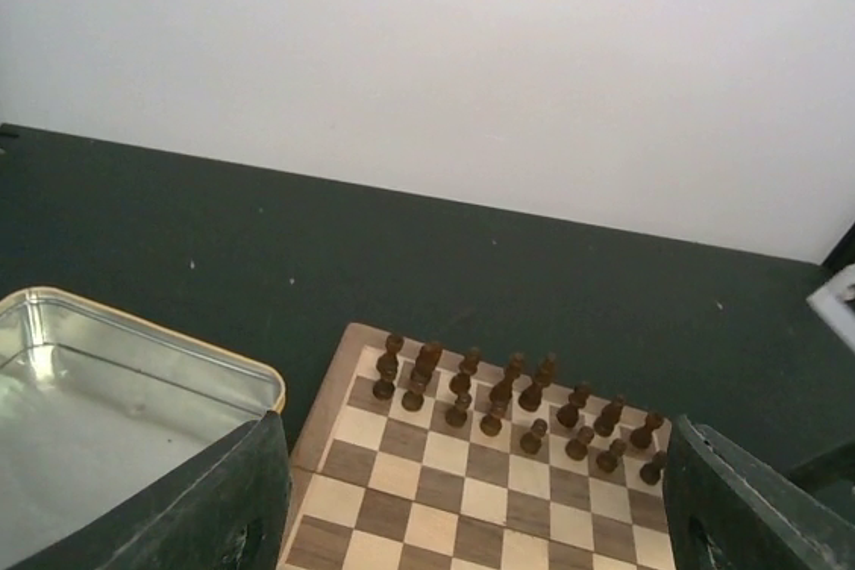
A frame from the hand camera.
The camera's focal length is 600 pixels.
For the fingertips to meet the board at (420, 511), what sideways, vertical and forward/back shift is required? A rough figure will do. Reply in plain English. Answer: 4 centimeters left, 24 centimeters down and 19 centimeters forward, relative to the hand.
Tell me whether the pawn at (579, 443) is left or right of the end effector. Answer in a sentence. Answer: For the pawn at (579, 443), it's right.
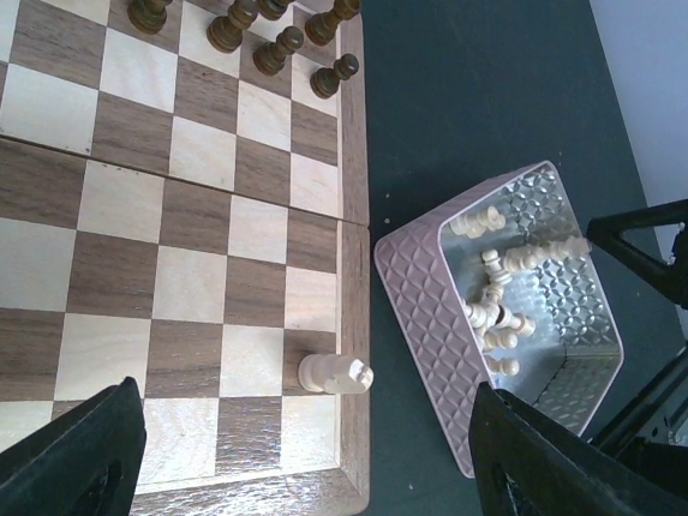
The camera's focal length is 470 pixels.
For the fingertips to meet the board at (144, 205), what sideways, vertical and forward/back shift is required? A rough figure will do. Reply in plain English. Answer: 7 centimeters left, 1 centimeter up and 10 centimeters forward, relative to the hand.
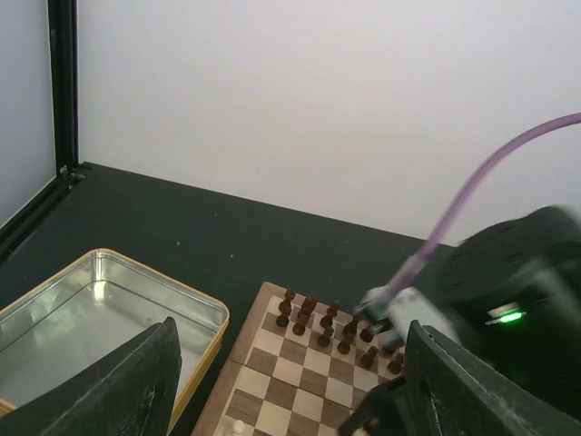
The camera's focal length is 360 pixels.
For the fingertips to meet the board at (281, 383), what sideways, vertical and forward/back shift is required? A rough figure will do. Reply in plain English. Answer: 1 centimeter left, 25 centimeters down and 20 centimeters forward, relative to the hand.
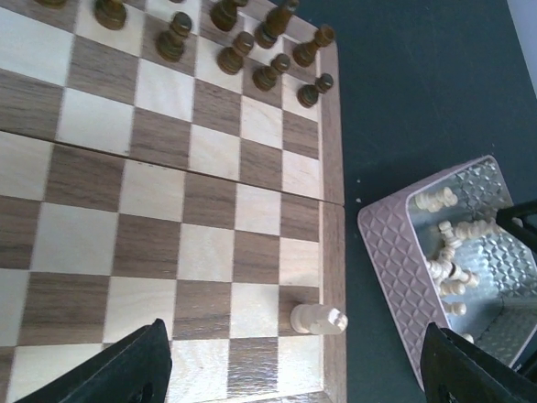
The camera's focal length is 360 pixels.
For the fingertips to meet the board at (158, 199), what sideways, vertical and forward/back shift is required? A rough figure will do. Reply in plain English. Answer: 7 centimeters left, 0 centimeters up and 10 centimeters forward, relative to the hand.
